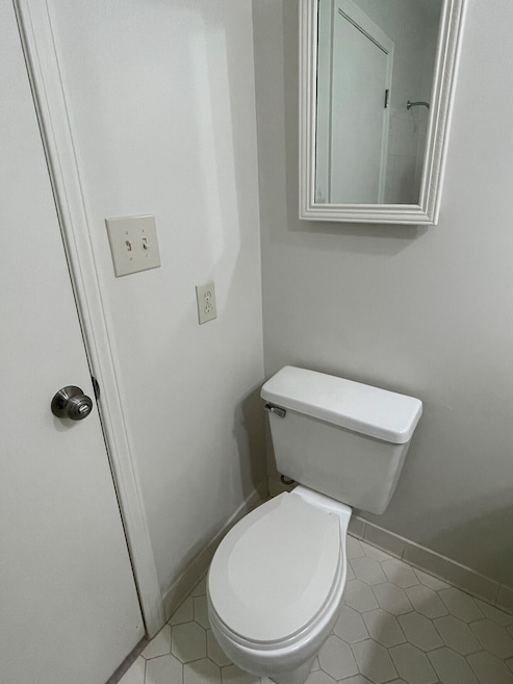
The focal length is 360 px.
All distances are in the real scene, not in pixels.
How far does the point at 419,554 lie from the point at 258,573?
2.38ft

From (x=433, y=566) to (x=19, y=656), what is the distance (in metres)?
1.23

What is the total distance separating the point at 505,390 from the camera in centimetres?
95

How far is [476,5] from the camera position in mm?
696

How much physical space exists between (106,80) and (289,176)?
54cm

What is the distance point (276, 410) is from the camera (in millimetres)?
1162

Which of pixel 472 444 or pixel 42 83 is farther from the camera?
pixel 472 444

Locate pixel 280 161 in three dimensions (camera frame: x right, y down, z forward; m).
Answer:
(0.08, -0.56, 1.06)

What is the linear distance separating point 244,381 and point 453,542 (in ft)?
2.94

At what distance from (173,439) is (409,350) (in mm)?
746

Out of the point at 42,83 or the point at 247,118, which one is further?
the point at 247,118

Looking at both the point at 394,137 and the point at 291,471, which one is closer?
the point at 394,137

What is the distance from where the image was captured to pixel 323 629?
87 cm

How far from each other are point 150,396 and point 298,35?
1.03m

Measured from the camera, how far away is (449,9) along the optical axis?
0.70 m

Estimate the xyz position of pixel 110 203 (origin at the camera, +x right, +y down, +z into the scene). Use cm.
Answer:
(-30, -30, 76)

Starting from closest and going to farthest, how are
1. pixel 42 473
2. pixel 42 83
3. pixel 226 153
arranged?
pixel 42 83, pixel 42 473, pixel 226 153

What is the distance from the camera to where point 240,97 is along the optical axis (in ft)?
3.27

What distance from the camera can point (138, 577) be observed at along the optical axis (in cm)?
110

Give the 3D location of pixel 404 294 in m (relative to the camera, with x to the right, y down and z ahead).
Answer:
(0.43, -0.14, 1.00)

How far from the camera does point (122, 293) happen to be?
0.83m

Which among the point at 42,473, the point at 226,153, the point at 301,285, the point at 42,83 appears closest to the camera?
the point at 42,83

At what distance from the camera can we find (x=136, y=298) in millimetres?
869
